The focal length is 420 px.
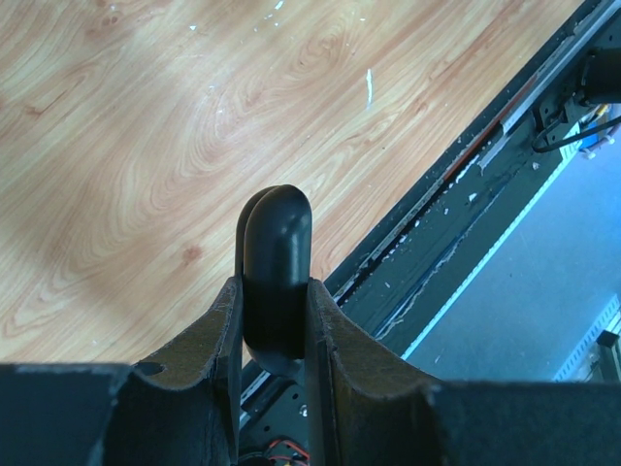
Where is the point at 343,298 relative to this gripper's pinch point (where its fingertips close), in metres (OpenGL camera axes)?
(0.044, -0.047, -0.278)

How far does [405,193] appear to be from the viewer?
0.429 meters

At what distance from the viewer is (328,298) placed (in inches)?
5.10

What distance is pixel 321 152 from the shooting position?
0.363 metres

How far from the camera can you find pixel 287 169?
34.9 centimetres

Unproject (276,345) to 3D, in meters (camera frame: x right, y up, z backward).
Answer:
(-0.011, -0.036, -0.135)

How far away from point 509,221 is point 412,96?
23.1cm

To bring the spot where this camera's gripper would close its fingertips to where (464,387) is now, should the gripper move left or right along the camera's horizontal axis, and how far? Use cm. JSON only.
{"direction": "right", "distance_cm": 2.5}

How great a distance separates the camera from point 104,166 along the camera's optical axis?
271 millimetres

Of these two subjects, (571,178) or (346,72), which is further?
(571,178)

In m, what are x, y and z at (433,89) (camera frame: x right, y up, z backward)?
(0.118, 0.139, -0.415)

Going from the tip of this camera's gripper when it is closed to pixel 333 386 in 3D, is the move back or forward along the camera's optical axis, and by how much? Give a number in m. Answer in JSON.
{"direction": "back", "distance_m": 0.065}

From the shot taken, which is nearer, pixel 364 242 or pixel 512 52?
pixel 364 242

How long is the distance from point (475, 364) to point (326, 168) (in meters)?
0.373

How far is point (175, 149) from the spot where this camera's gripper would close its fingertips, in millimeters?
186

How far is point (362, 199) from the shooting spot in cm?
40.1

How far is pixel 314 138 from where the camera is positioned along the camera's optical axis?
0.356m

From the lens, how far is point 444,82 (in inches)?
16.57

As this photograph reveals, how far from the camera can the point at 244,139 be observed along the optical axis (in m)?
0.321

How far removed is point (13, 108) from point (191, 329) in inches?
8.87

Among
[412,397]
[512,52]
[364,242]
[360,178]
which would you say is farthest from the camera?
[512,52]

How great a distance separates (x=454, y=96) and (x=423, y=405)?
1.450 feet

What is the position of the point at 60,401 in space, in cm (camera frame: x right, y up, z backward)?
(-2.0, -1.3, -3.1)

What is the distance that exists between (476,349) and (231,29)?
1.605 ft

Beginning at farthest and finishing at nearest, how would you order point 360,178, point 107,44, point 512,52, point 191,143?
point 512,52 > point 360,178 > point 191,143 > point 107,44

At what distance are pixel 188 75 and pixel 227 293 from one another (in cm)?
21.4

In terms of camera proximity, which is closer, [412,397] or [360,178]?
[412,397]
